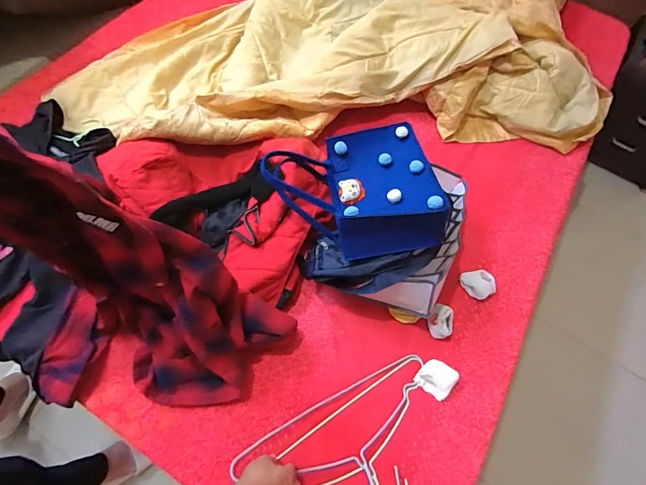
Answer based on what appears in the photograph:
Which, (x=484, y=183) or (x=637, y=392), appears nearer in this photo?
(x=484, y=183)

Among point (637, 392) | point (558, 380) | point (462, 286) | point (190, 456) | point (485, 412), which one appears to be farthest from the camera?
point (558, 380)

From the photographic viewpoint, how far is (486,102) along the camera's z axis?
112.5 cm

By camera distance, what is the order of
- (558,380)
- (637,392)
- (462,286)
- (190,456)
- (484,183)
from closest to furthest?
(190,456) < (462,286) < (484,183) < (637,392) < (558,380)

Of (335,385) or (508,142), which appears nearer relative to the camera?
(335,385)

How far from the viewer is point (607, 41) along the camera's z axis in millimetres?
1413

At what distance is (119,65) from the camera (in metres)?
1.069

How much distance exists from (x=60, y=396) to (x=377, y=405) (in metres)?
0.629

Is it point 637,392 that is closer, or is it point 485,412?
point 485,412

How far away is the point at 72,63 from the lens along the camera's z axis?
3.586 feet

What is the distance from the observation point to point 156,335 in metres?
0.749

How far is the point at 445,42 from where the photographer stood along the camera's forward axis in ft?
3.550

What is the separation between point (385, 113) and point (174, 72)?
645 mm

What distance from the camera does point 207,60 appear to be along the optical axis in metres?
1.124

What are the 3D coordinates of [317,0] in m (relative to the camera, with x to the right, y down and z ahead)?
(-0.018, -0.793, 1.199)

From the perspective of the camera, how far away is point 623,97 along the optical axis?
1524mm

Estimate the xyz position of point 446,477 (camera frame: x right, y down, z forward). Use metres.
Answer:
(0.241, 0.459, 0.716)

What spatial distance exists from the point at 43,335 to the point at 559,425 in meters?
1.706

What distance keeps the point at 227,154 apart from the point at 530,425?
1.530 metres

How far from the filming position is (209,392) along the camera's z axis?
0.744 m

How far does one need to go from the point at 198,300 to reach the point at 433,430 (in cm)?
54.1

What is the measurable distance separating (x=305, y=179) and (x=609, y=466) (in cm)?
144.0

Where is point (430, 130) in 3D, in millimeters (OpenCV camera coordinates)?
(336, -348, 1137)
